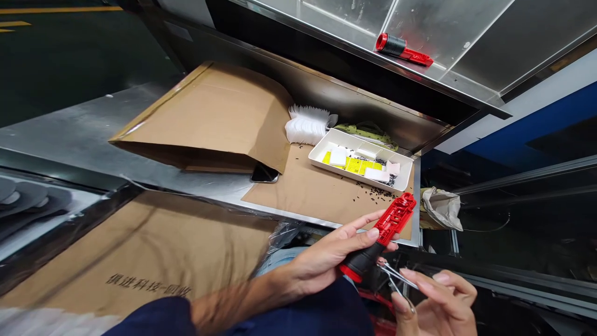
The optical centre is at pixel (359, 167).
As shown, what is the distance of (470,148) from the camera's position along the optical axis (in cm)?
74.7

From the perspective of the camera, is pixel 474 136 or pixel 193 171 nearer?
pixel 193 171

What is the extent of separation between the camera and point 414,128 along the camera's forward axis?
699mm

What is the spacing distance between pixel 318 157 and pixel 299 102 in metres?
0.336

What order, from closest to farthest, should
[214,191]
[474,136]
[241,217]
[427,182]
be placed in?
[214,191] < [241,217] < [474,136] < [427,182]

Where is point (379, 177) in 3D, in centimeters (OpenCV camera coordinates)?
(7.7, 5.4, 59.0)

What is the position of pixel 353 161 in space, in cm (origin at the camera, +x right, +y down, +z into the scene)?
(-2.3, -3.0, 62.3)

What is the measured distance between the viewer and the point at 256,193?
452mm

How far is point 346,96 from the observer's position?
61.0 centimetres

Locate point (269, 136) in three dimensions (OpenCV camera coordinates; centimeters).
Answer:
(-27.0, -12.1, 45.8)

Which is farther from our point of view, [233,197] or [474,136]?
[474,136]

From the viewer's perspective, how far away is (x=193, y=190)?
1.382ft

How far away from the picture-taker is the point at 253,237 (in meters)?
0.513

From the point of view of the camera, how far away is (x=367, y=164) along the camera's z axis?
63.4cm

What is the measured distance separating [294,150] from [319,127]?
151mm

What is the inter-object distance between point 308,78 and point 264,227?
748 mm

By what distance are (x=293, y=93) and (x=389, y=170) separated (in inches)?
22.99

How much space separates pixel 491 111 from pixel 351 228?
1.585 ft

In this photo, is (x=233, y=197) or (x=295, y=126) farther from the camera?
(x=295, y=126)

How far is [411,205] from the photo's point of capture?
22.2 cm

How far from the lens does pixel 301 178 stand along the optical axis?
52.6 cm

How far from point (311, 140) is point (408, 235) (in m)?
0.572

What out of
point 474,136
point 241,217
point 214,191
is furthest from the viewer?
point 474,136
